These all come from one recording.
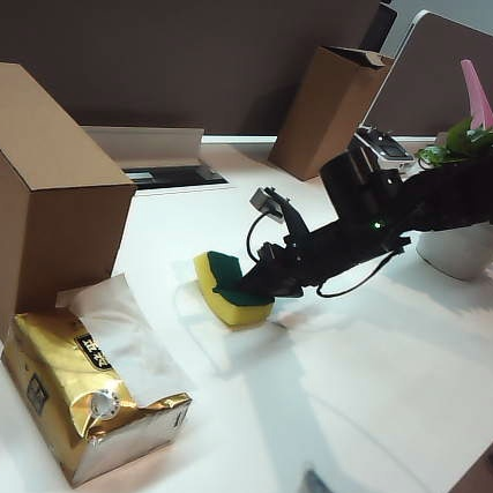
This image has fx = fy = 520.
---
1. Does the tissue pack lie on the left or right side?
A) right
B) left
B
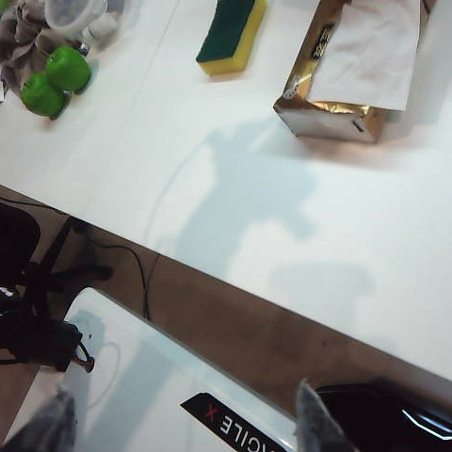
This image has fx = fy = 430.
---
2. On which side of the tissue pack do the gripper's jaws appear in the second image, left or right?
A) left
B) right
A
